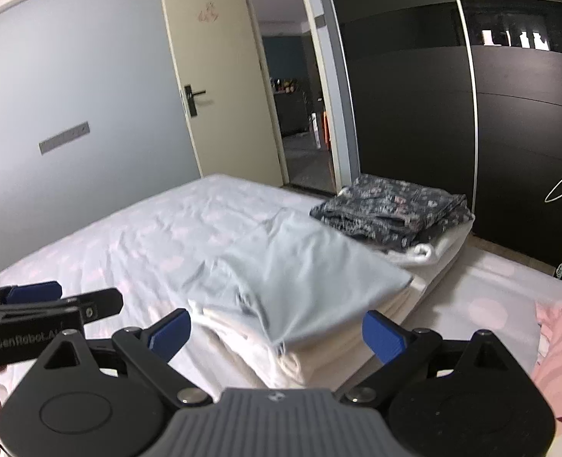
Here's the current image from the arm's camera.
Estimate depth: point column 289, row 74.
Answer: 3.80 m
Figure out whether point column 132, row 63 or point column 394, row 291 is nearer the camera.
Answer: Point column 394, row 291
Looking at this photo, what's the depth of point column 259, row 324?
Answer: 0.32 m
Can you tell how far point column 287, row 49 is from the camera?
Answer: 3.64 m
